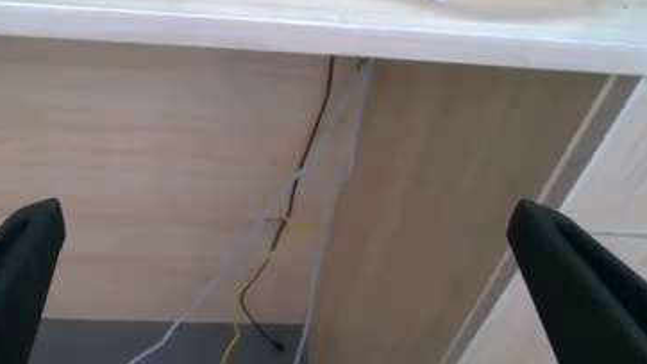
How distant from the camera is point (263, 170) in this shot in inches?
40.11

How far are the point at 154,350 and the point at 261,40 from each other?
1.023m

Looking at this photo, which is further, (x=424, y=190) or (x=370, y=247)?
(x=370, y=247)

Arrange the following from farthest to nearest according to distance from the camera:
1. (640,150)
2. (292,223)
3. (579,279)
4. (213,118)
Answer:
(292,223)
(213,118)
(640,150)
(579,279)

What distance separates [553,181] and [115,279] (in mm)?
933

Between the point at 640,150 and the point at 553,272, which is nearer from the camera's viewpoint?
the point at 553,272

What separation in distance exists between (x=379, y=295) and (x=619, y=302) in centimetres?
72.4

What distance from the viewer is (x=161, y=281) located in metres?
1.173

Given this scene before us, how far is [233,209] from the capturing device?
107.0cm

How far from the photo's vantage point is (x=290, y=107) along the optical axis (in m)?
0.946

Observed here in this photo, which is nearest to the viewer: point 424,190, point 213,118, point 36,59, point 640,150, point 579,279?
point 579,279

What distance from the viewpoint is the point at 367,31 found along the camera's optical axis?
330 mm

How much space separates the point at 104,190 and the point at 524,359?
0.730 meters

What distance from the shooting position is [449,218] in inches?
24.42

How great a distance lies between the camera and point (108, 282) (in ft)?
3.809

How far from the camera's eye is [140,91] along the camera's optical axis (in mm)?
899

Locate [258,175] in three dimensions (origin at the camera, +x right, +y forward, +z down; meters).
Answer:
(-0.115, 1.026, -0.009)

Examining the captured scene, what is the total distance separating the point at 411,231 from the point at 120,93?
0.490 m

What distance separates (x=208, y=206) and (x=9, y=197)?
1.157ft

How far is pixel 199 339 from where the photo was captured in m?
1.227

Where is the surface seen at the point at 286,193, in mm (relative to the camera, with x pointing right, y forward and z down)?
(-67, 1058, 23)

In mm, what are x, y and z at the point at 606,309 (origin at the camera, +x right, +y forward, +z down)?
(47, 105, 22)

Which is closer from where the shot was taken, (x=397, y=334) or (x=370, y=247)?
(x=397, y=334)
